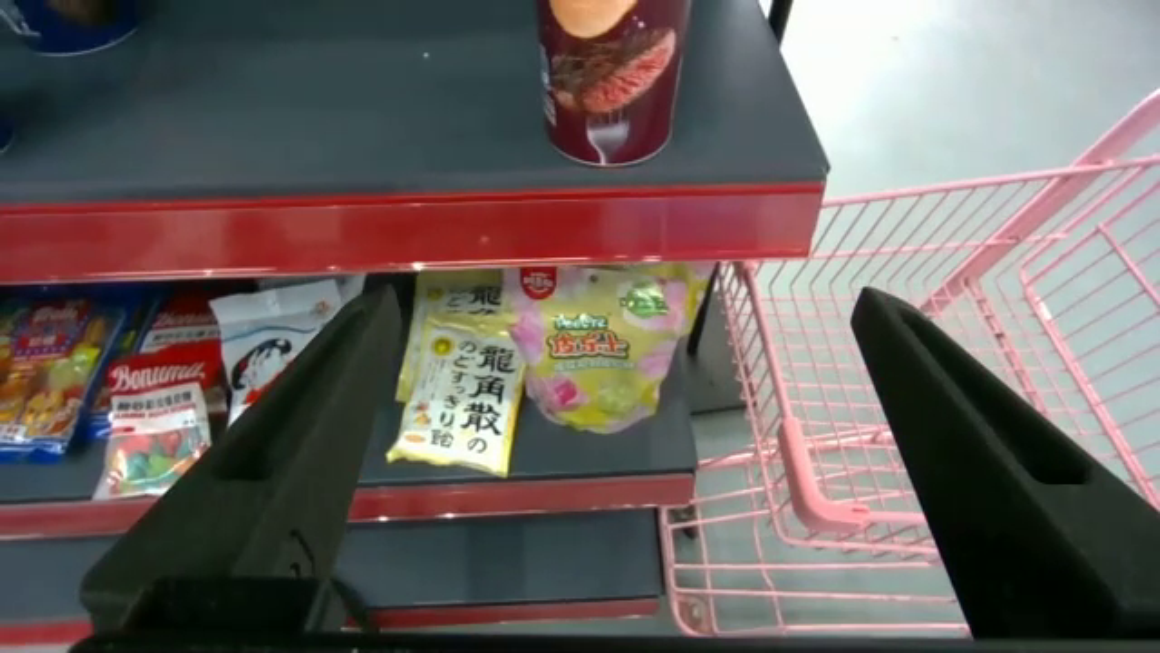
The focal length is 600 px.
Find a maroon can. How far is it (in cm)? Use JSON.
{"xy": [609, 38], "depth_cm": 23.8}
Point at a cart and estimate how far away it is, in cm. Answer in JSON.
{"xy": [811, 572], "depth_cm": 105.6}
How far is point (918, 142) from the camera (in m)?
1.844
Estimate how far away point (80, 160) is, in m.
0.304
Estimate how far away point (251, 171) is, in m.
0.294
